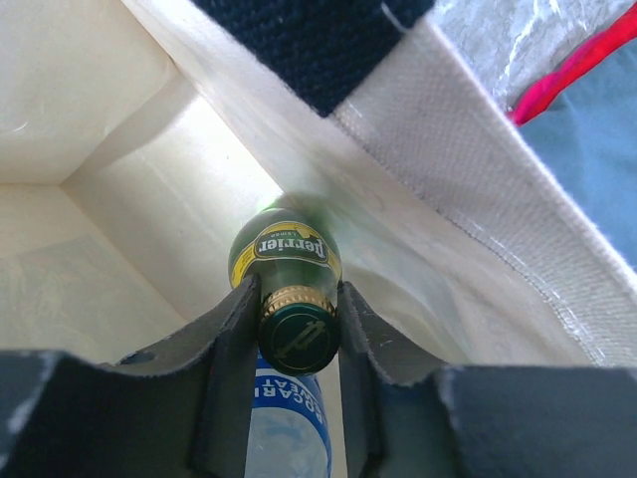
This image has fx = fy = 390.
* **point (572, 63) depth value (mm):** 290
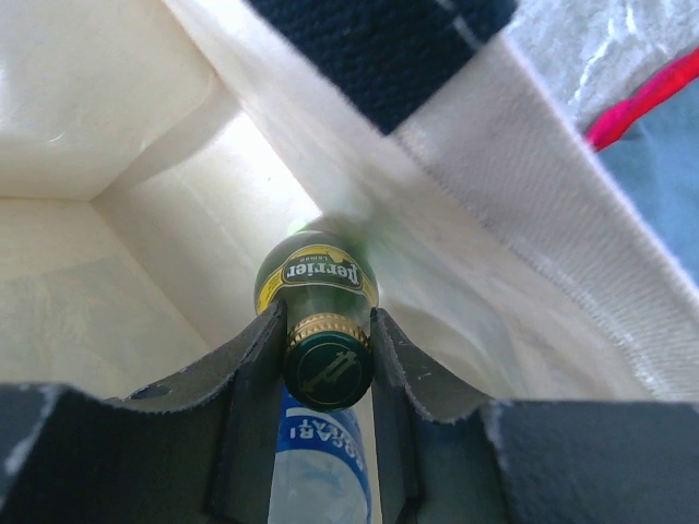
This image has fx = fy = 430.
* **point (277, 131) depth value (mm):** 247
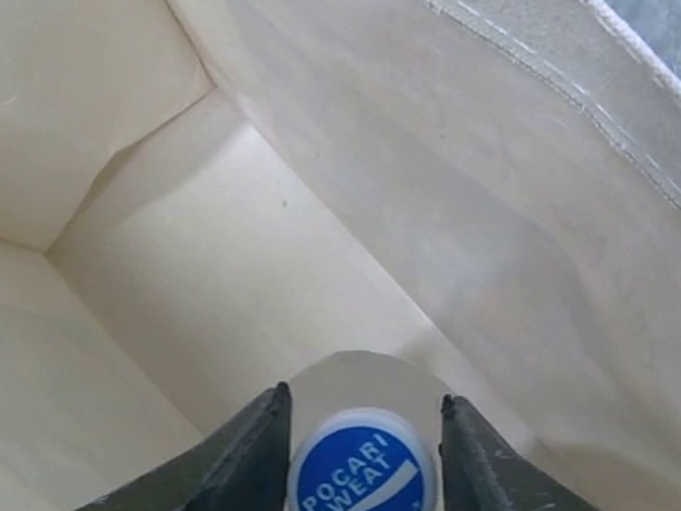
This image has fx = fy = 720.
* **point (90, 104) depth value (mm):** 289
